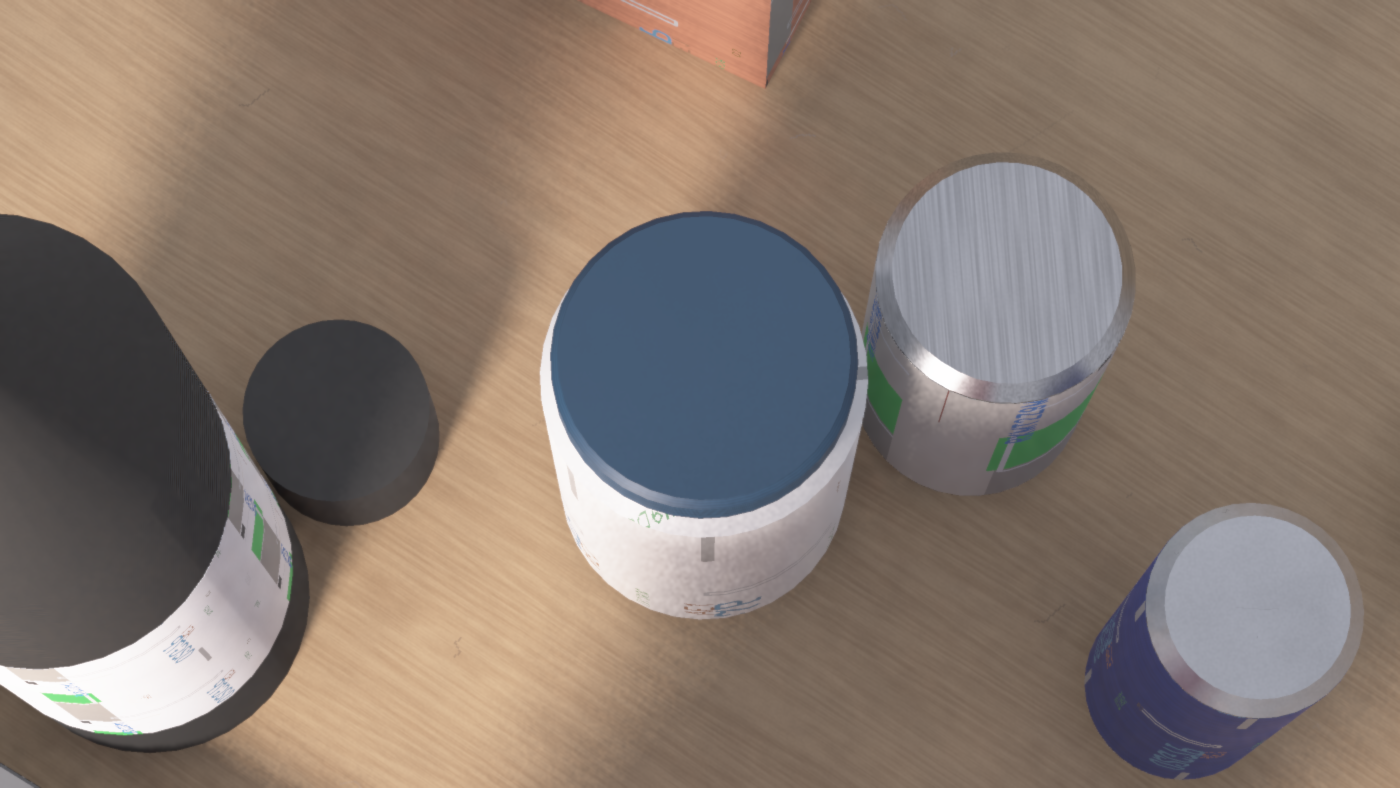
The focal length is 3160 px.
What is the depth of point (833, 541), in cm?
90.5
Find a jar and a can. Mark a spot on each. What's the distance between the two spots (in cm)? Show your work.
Jar: pixel (703, 412), depth ≈ 76.4 cm
Can: pixel (1224, 641), depth ≈ 76.3 cm
Difference in the image plane ≈ 13.7 cm
Depth difference = 76.4 - 76.3 = 0.1 cm
Straight-line distance = sqrt(difference in the image plane^2 + depth difference^2) = sqrt(13.7^2 + 0.1^2) = 13.7 cm
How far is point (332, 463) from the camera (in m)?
0.874
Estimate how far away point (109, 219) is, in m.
0.927
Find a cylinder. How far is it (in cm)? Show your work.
Position in the image: (341, 422)
Opposite edges: (299, 328), (383, 517)
Size in pixels = sqrt((383 - 299)^2 + (517 - 328)^2) = 207 px
Actual size ≈ 5.9 cm
Distance = focal length * actual size / size in pixels = 3160 * 5.9 / 207 = 90.1 cm
